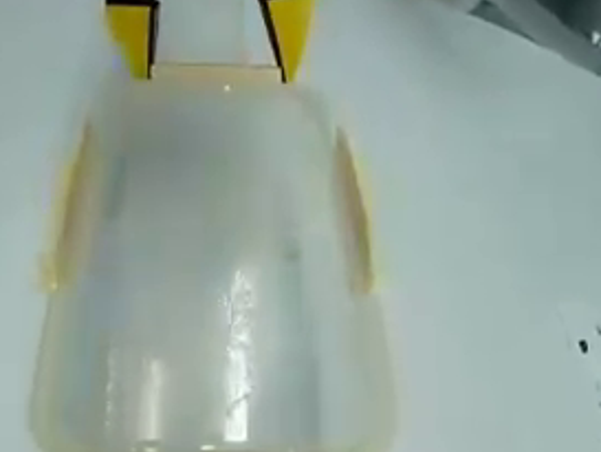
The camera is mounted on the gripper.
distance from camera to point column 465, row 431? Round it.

About 9 in

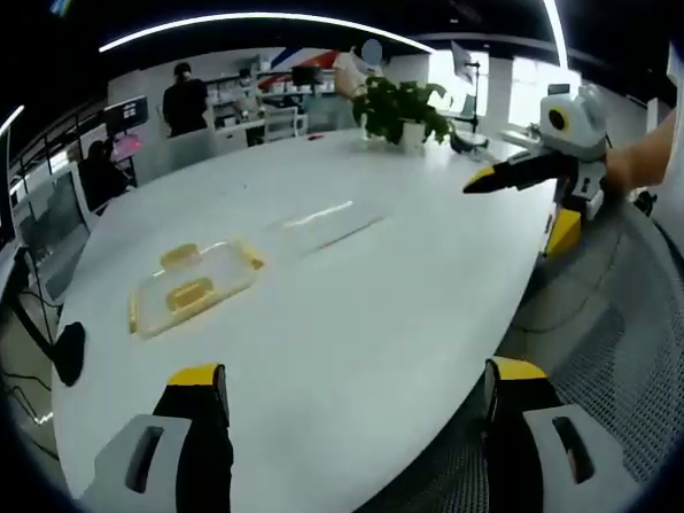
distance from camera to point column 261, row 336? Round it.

About 9 in

